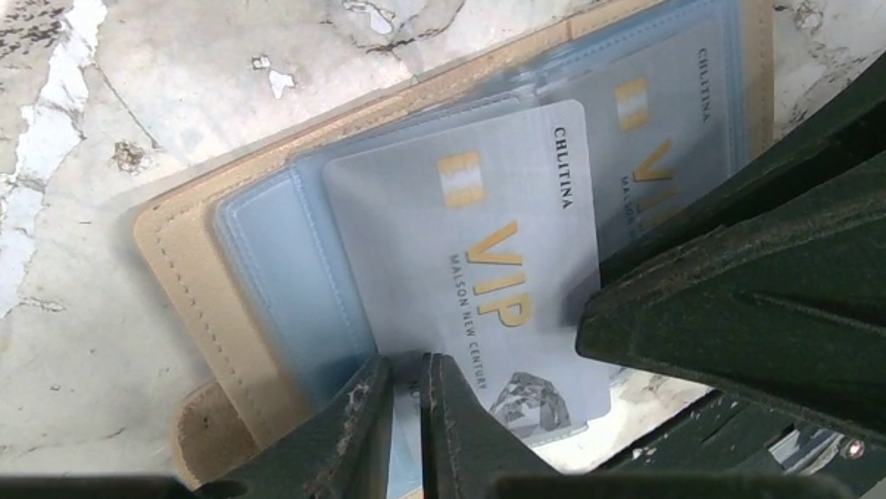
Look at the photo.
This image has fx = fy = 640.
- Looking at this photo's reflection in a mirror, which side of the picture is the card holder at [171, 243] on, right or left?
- Right
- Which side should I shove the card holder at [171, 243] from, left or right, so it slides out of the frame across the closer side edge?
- Right
